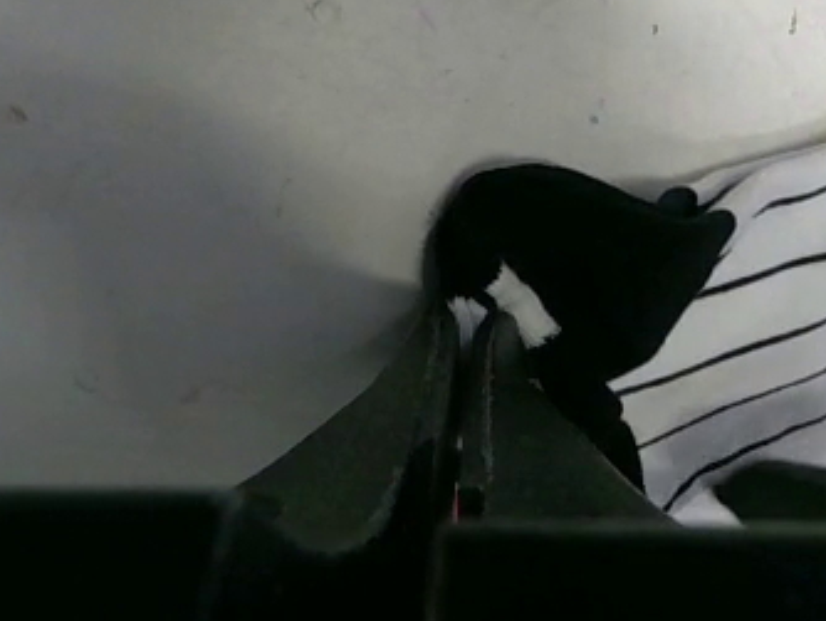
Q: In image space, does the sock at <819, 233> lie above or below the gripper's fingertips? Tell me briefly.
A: In the picture, the sock at <819, 233> is above the gripper's fingertips.
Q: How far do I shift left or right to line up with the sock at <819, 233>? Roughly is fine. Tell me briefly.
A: 7 centimeters to the right, roughly.
